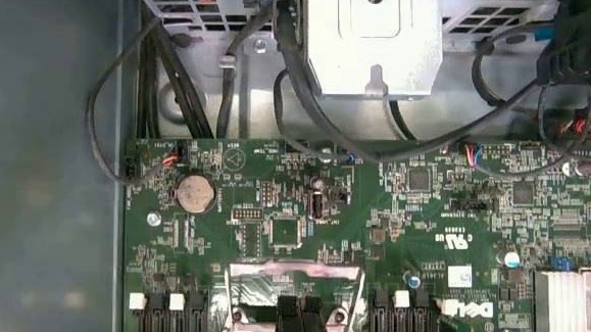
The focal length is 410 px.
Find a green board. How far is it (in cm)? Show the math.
Position in the image: (425, 217)
Edges: (125, 212), (533, 277)
Size in the image = √((533 - 125)² + (277 - 212)²) = 413 px
Real size ≈ 22.8 cm
Depth = focal length · real size / size in the image = 410 · 22.8 / 413 = 22.6 cm
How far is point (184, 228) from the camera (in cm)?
22.3
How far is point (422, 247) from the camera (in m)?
0.222
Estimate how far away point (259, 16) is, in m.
0.205
